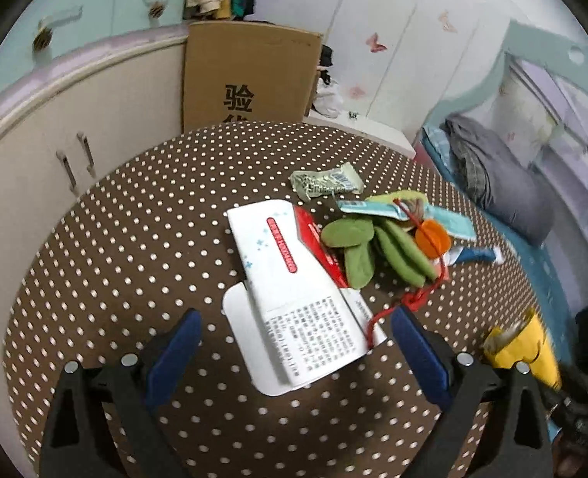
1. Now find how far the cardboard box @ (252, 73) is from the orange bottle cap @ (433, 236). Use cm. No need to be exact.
Approximately 76 centimeters.
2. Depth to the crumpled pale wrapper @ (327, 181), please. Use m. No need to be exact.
Approximately 0.21 meters.
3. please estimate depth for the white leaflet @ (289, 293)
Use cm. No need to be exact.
Approximately 12 centimeters.
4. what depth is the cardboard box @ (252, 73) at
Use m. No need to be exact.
Approximately 0.64 meters.
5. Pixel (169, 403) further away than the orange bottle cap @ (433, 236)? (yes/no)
No.
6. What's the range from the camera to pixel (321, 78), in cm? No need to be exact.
Approximately 106 centimeters.
